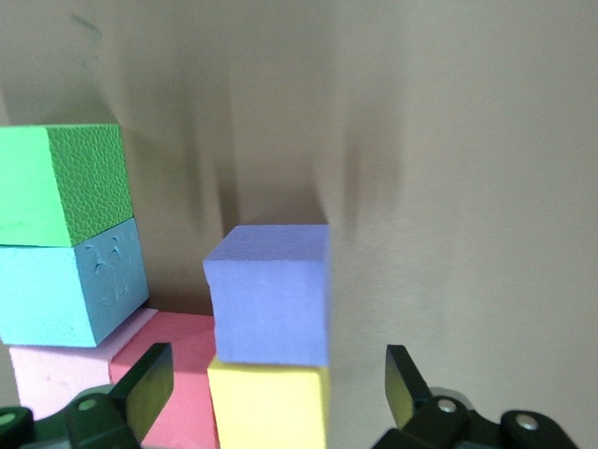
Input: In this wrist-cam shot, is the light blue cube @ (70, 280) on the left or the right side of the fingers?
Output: left
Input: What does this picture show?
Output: It shows colorful blocks stacked together on a plain pale surface, with the dark fingers of a gripper at the bottom edge.
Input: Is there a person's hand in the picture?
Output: No, no hand is visible.
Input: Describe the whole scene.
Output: Several brightly colored blocks are grouped on the left and in the middle, with some stacked on top of others. The background is a plain, pale surface with soft shadows falling across it. Two black gripper fingers reach in from the bottom of the view.
